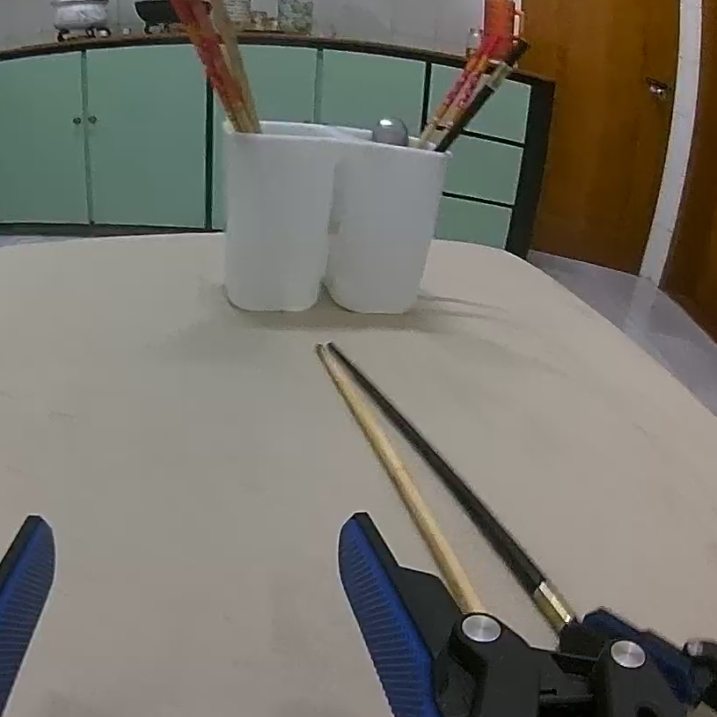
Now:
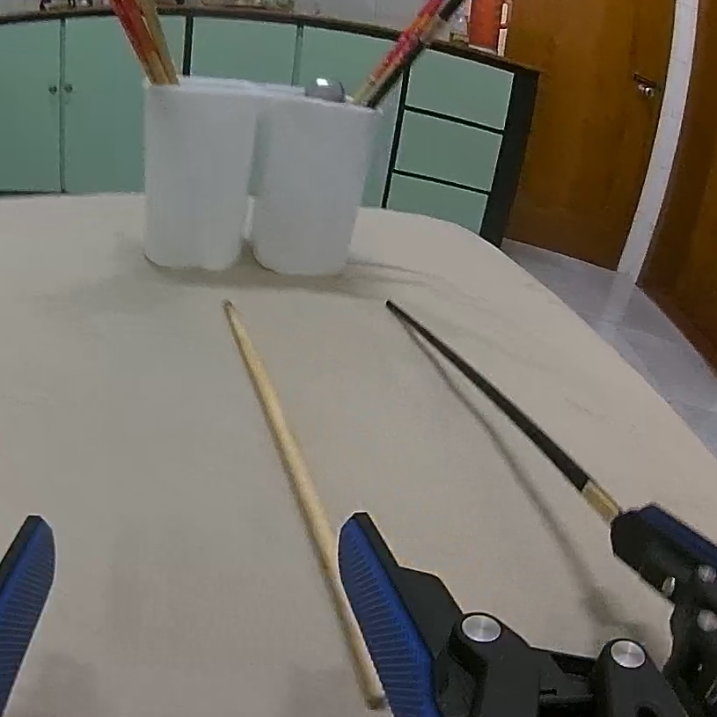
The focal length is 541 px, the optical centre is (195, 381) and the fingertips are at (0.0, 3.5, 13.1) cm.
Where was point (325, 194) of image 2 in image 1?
[400, 235]
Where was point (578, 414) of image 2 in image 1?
[636, 435]
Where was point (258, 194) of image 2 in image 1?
[335, 236]
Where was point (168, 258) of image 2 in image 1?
[251, 301]
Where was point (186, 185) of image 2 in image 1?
[269, 228]
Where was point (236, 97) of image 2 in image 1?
[317, 143]
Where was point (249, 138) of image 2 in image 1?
[329, 183]
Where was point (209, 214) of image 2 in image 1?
[292, 257]
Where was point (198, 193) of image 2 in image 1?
[282, 238]
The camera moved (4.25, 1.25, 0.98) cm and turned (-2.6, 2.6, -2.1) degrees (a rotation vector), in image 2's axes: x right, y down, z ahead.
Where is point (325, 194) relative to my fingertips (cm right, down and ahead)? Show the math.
In image 1: (400, 235)
Lens distortion: too large to triangulate
Depth ~ 32.9 cm
Right of the camera ~ 8.4 cm
Down from the camera ~ -12.1 cm
Offset = (right, down, depth) - fingertips = (8.4, -12.1, 32.9) - (0.0, 3.5, 13.1) = (8.4, -15.6, 19.8) cm
Between the fingers? no
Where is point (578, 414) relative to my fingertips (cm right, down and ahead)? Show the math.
In image 1: (636, 435)
Lens distortion: too large to triangulate
Depth ~ 25.3 cm
Right of the camera ~ 22.0 cm
Down from the camera ~ 1.9 cm
Offset = (right, down, depth) - fingertips = (22.0, 1.9, 25.3) - (0.0, 3.5, 13.1) = (22.0, -1.6, 12.2) cm
Between the fingers? no
